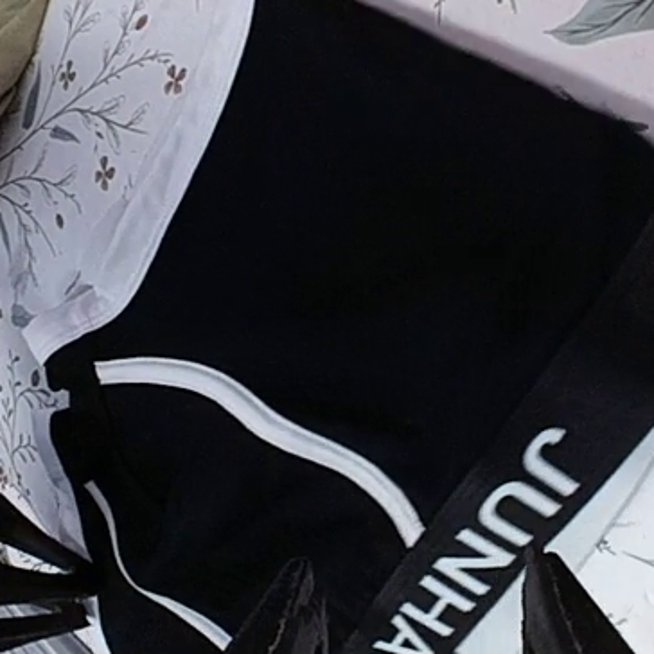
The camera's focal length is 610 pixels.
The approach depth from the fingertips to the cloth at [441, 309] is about 7.7 centimeters.
